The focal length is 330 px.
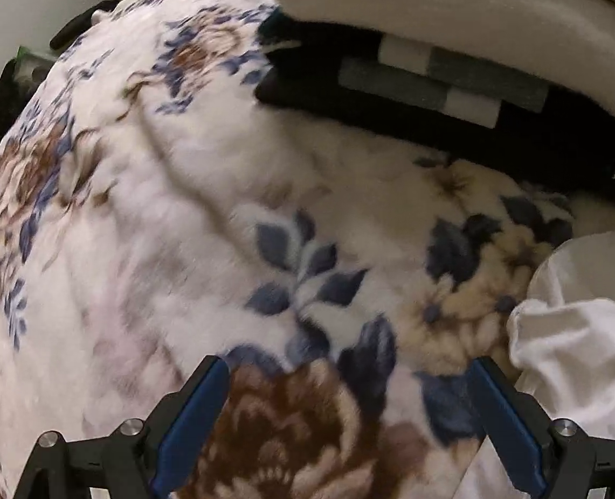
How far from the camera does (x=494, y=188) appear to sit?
0.570 ft

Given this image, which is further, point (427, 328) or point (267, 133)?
point (267, 133)

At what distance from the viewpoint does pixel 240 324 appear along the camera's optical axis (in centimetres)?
16.9

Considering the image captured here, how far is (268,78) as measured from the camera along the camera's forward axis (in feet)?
0.744

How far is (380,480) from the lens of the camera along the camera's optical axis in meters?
0.125

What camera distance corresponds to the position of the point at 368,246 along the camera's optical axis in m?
0.173

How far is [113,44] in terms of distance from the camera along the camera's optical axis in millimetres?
368

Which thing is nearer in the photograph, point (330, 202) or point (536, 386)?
point (536, 386)

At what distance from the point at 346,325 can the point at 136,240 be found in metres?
0.149

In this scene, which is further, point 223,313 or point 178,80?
point 178,80

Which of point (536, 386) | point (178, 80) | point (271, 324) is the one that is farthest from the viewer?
point (178, 80)

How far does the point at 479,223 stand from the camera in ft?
0.548

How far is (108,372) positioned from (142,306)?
4.9cm

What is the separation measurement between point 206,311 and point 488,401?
0.145 meters

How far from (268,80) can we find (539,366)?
0.827ft

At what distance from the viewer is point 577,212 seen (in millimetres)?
157

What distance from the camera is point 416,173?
18.6cm

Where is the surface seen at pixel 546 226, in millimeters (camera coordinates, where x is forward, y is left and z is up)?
(159, -141, 15)

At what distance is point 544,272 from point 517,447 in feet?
0.369

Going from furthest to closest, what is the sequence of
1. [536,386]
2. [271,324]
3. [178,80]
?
[178,80] → [271,324] → [536,386]

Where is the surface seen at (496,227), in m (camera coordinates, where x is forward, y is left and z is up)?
(0.164, -0.106, 0.013)

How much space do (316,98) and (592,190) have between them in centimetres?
19.8

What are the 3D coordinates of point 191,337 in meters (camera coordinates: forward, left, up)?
(0.170, 0.065, -0.047)
